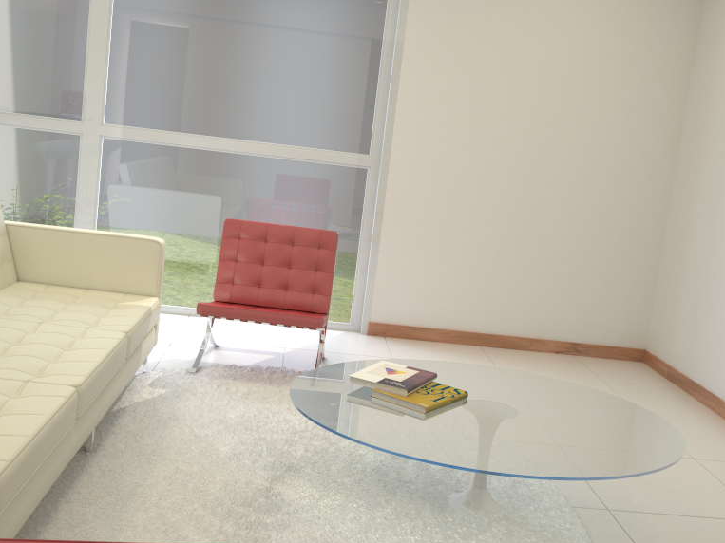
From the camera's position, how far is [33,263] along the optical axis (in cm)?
438

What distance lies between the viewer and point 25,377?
294 cm

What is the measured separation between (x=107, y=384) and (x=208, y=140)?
2.74 meters

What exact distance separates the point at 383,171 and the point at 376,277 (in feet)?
2.48

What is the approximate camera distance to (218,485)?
326 centimetres

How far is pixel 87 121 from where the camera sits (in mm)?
5742

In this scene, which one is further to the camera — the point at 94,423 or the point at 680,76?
the point at 680,76

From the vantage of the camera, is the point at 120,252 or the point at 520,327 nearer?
the point at 120,252

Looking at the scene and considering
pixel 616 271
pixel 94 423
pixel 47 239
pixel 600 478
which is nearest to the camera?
pixel 600 478

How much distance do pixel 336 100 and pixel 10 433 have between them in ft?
12.7

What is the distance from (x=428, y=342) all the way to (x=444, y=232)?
800 millimetres

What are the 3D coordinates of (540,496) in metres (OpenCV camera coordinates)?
(0.74, 0.94, 3.50)

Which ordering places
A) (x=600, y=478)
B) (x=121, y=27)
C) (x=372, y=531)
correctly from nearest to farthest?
(x=600, y=478), (x=372, y=531), (x=121, y=27)

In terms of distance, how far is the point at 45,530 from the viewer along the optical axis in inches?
109

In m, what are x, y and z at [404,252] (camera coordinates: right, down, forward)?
(0.30, -0.14, 5.97)

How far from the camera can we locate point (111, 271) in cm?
441

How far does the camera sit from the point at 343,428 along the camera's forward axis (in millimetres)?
2889

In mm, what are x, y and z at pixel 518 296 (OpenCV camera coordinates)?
(1128, 182, 6073)

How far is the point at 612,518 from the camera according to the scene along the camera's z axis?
11.1 feet

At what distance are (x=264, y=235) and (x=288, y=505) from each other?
2.22 meters

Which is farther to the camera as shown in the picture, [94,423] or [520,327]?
[520,327]

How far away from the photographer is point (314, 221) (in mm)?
5960

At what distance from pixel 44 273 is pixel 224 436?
1.41m
